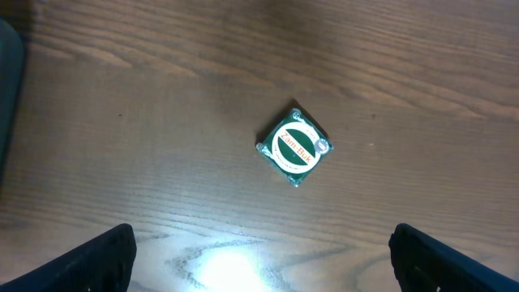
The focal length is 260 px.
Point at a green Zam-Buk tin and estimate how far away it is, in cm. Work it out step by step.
Location: (296, 146)
Edges: (275, 166), (315, 127)
Span in pixels = √((315 - 275)² + (166 - 127)²) = 56 px
Real span ≈ 6.2 cm
Depth = focal length × real span / span in pixels = 260 × 6.2 / 56 = 28.8 cm
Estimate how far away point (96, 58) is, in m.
0.287
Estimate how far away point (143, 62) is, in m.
0.293
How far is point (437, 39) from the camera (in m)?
0.337
